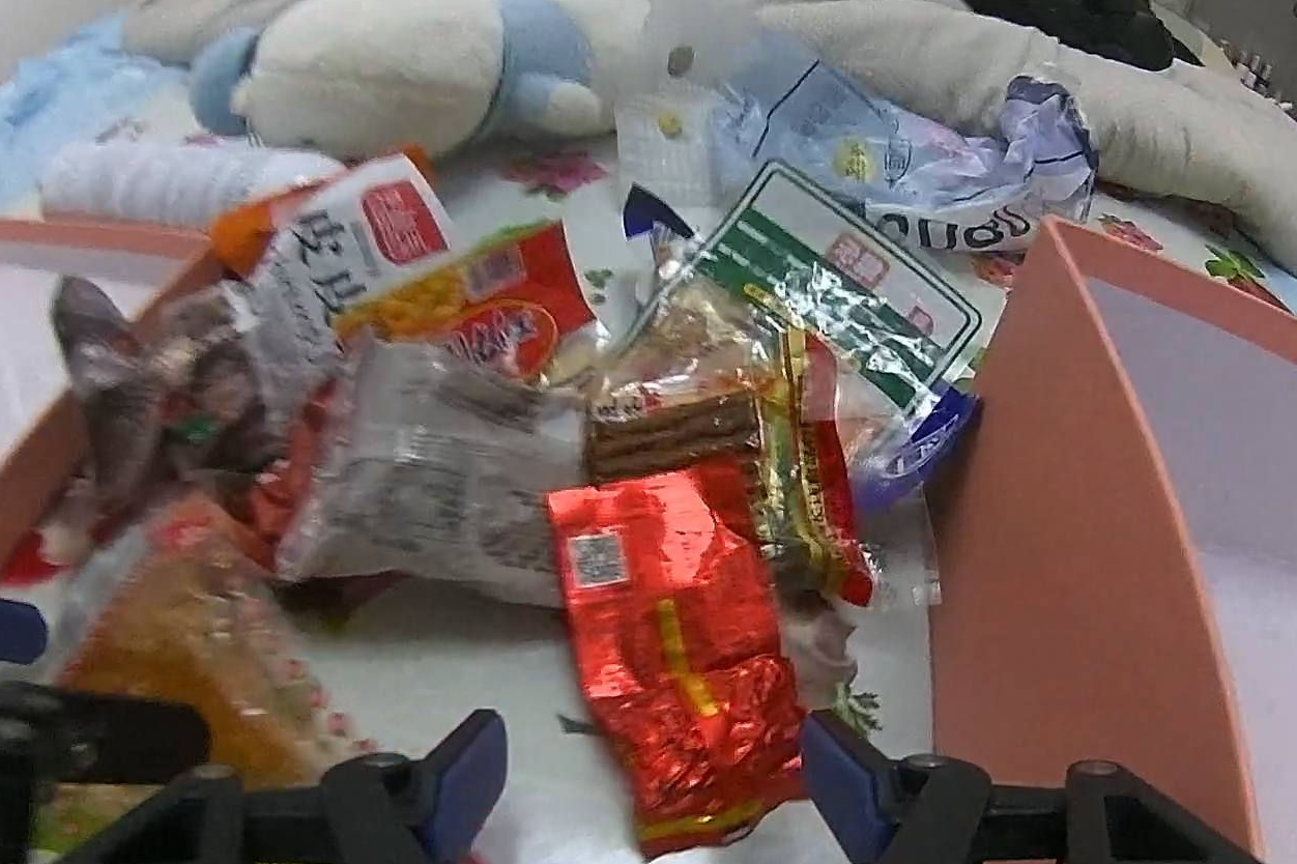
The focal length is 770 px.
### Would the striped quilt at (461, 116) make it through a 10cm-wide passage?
striped quilt not visible

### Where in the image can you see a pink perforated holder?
no pink perforated holder in view

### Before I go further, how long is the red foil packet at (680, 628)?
approx. 10.2cm

